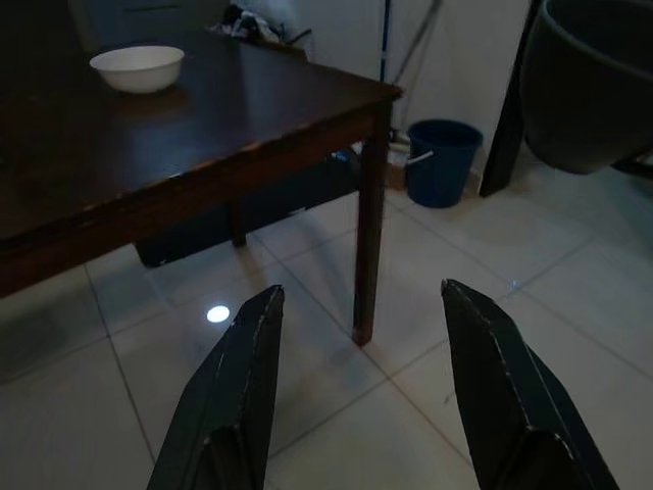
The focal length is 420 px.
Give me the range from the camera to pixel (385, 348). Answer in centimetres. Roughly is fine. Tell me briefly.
105 centimeters or so.

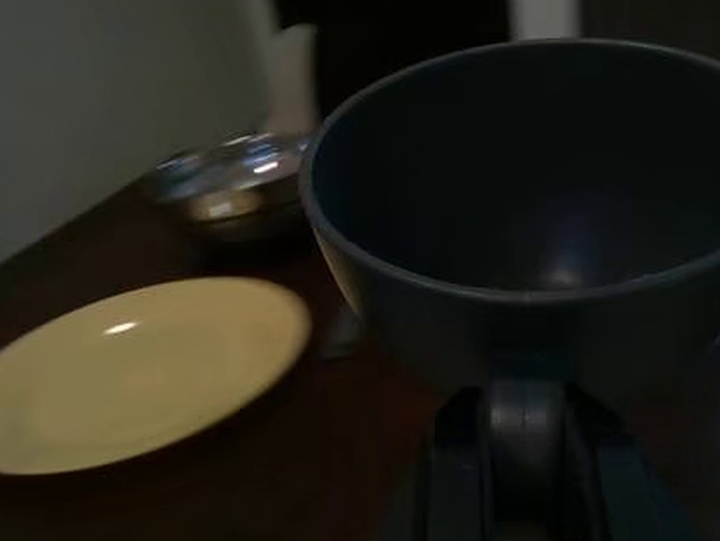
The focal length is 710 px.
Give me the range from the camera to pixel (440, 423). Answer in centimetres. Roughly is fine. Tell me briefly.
9 centimeters or so.

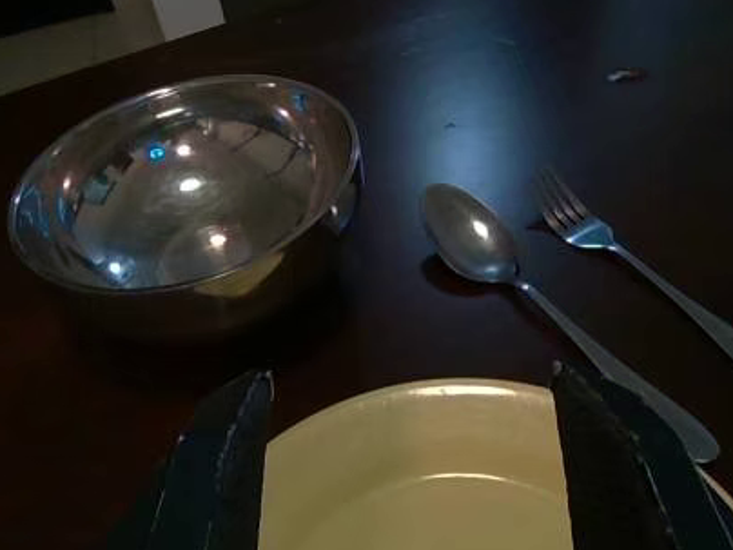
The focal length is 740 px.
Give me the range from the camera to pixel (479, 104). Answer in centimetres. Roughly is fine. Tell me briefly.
45 centimeters or so.

